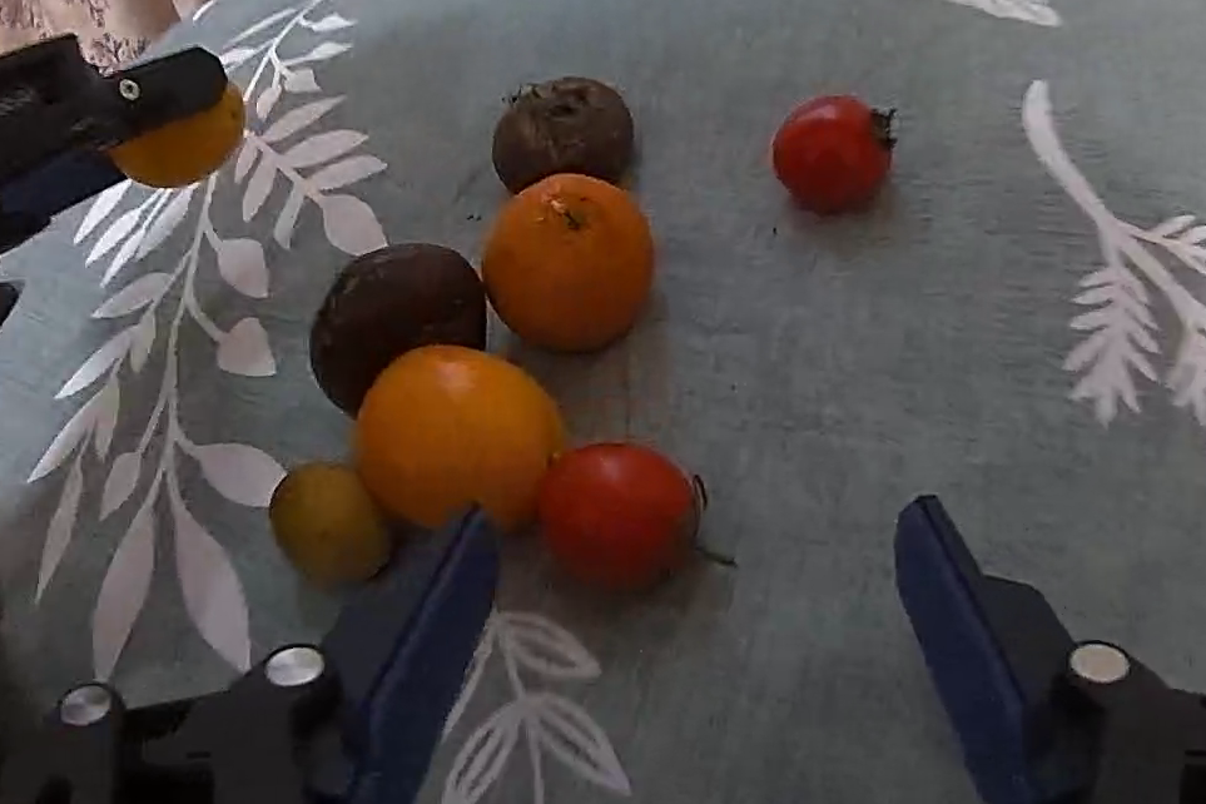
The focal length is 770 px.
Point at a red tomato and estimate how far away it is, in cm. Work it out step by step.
Position in the image: (832, 150)
Edge pixels: (772, 155), (891, 155)
Size in pixels = 891 - 772 = 119 px
Physical size ≈ 2.9 cm
Distance from the camera = focal length * physical size / size in pixels = 770 * 2.9 / 119 = 18.8 cm
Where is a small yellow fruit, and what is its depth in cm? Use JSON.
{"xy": [331, 529], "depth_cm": 13.2}
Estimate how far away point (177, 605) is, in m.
0.142
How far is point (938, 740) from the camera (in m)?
0.108
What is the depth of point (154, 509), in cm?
16.1
